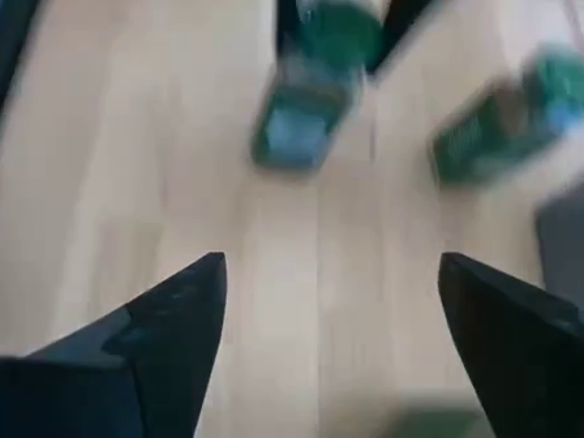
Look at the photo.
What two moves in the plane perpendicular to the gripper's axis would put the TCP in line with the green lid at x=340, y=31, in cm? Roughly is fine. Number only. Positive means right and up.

+1, +6

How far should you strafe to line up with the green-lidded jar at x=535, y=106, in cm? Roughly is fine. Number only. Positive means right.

+12

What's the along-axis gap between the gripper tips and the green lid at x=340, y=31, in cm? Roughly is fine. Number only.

11

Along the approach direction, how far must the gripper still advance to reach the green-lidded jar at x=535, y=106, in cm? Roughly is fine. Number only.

14

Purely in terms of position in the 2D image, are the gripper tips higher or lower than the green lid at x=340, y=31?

lower

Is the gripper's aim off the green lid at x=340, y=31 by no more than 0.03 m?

no

